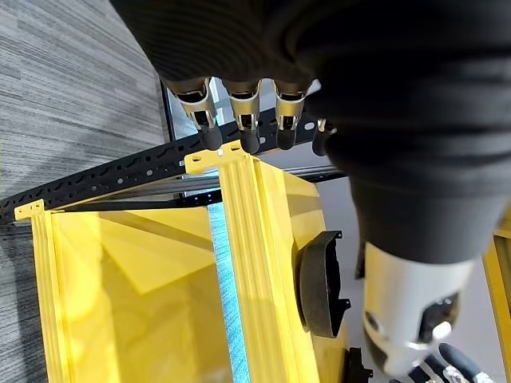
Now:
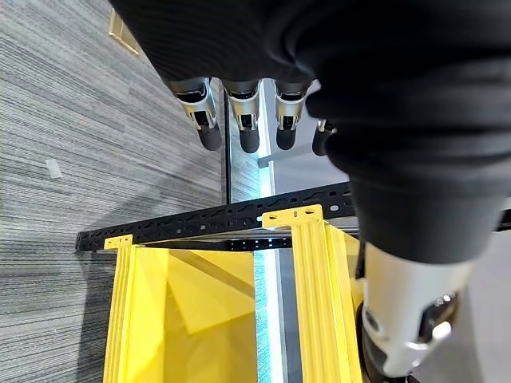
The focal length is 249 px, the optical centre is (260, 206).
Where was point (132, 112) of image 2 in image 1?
[27, 53]
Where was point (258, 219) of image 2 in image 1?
[180, 163]
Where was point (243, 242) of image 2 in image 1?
[196, 197]
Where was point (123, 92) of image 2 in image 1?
[10, 26]
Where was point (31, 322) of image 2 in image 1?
out of view
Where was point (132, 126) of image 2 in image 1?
[31, 70]
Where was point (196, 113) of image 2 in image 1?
on the gripper
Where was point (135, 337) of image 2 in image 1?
[72, 309]
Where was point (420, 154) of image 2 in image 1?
on the gripper
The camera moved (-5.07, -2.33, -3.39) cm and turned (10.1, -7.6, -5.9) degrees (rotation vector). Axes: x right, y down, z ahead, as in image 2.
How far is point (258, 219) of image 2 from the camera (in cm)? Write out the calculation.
Match in image 1: (180, 163)
Lens distortion: small
With the camera's turn undone = (180, 163) rotated by (-10.1, 7.6, 5.9) degrees = (219, 202)
Disparity in x = 219 - 258 = -39 px
Pixels from centre = 219 - 260 = -41 px
Depth = (focal length × move right - pixels from centre × move ahead) / disparity = (249 × (-5.07) - (-41) × (-3.39)) / (-39) = (-1262.43 - 138.99) / (-39) = -1401.42 / (-39) = 35.9 cm
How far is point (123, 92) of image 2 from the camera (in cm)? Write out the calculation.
Match in image 1: (10, 26)
Lens distortion: too large to triangulate
Depth ≈ 71.9 cm
